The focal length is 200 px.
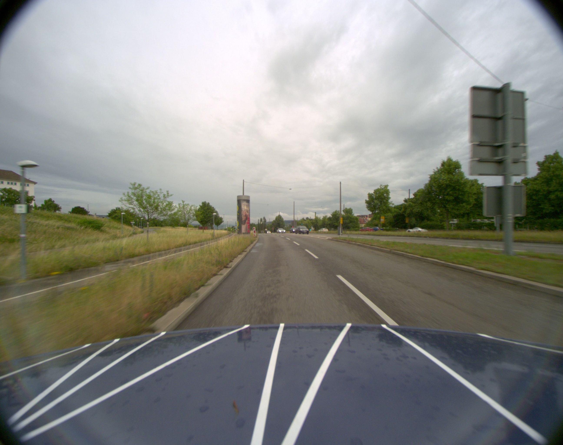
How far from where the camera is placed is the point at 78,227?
27095 millimetres

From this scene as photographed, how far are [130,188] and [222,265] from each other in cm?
1531

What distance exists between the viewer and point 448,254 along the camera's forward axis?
7686 mm

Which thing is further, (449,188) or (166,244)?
(449,188)

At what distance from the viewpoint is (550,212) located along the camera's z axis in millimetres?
31638

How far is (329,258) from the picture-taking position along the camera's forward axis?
9.01 metres

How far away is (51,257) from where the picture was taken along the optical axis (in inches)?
343

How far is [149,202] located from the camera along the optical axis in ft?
55.3

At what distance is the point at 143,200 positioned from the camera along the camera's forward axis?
55.4 feet

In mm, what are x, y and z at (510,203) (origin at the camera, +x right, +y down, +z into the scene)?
(7102, -663, 6159)

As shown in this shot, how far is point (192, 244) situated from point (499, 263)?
21839 millimetres

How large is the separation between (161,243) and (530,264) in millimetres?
19841

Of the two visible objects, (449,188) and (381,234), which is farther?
(381,234)

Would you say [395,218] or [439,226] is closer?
[439,226]

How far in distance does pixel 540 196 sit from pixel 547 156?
23.1ft

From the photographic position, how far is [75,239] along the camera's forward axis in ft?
63.8

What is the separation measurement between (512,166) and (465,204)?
68.1ft

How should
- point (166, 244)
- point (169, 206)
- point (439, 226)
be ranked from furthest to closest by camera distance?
point (439, 226), point (169, 206), point (166, 244)

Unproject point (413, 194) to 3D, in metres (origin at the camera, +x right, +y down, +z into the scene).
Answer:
(32.83, -7.60, 49.45)

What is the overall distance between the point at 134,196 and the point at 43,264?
10.2 m

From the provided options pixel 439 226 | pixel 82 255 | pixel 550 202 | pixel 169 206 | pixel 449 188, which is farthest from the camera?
pixel 439 226

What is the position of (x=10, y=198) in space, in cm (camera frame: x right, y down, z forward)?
(-9972, -949, 7244)

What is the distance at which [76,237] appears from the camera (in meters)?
22.0
